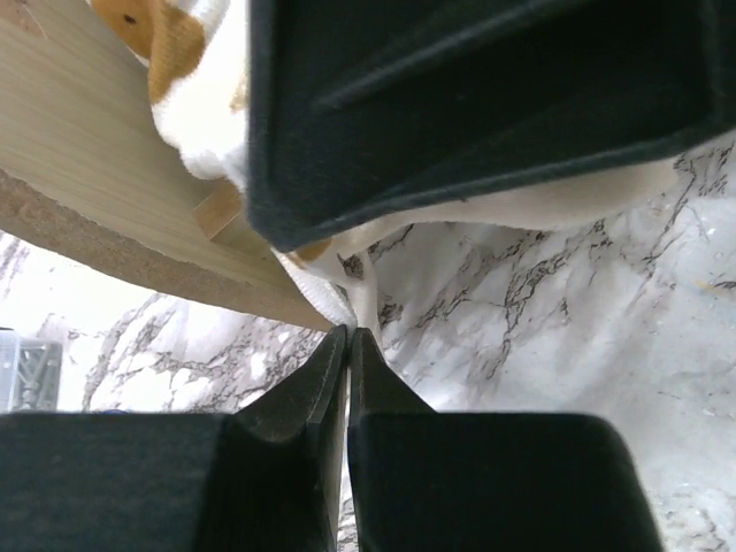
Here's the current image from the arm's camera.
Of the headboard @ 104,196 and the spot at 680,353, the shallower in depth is the headboard @ 104,196.
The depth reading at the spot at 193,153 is 108 mm.
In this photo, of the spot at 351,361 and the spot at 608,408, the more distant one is the spot at 608,408.
